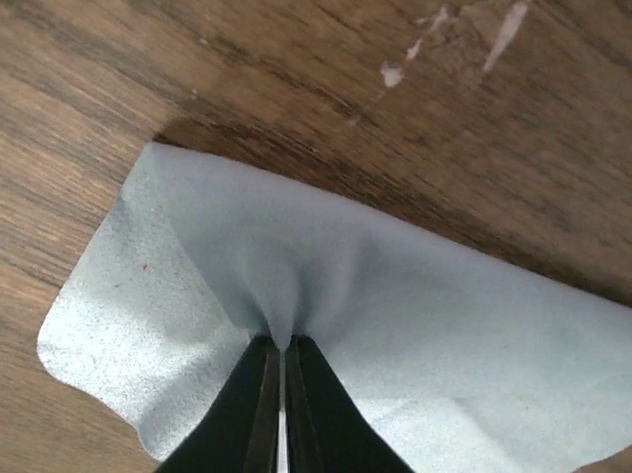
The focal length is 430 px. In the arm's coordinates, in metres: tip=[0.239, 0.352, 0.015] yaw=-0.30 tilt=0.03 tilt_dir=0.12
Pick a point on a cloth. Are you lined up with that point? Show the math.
Cloth: pixel (484, 366)
Spot straight below the gripper: (281, 359)
Offset right in the image ≈ 0.044 m
Offset up in the image ≈ 0.000 m
Image right, in the arm's axes = (cos(yaw), sin(yaw)) = (cos(-0.30), sin(-0.30)) = (0.955, -0.296)
Image up, in the arm's axes = (-sin(yaw), cos(yaw)) = (0.296, 0.955)
Move = offset right × image right + offset up × image up = 0.044 × (0.955, -0.296) + 0.000 × (0.296, 0.955) = (0.042, -0.013) m
Target = tip + move = (0.239, 0.352) + (0.042, -0.013) = (0.281, 0.339) m
Length of the move = √(0.042² + (-0.013)²) = 0.044 m
Lined up (within 0.02 m)? 0.044 ≥ 0.02, so no
